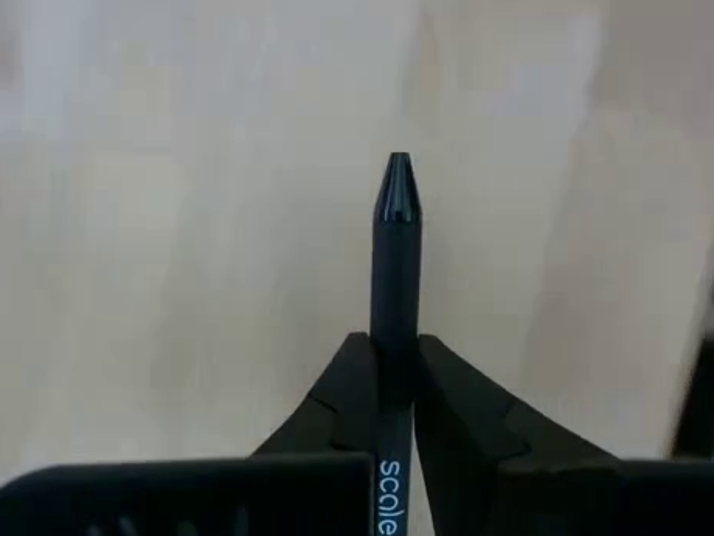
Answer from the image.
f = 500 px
**Question:** Work out how far point (x=530, y=180) is from the camera's viewpoint. (Unit: meters)
**Answer:** 0.131

**Question:** Depth of the slim black pen at (x=393, y=257) from the viewer? (Unit: meters)
**Answer:** 0.094

**Question:** what depth is point (x=214, y=292) at
(Unit: meters)
**Answer:** 0.130

**Question:** please estimate depth for point (x=78, y=372)
(Unit: meters)
**Answer:** 0.129

**Question:** Find the depth of point (x=295, y=314). (Unit: meters)
**Answer:** 0.131

**Question:** Find the depth of point (x=275, y=52). (Unit: meters)
**Answer:** 0.127

**Question:** Work out how far point (x=142, y=146) is from the camera's viewpoint. (Unit: meters)
**Answer:** 0.127

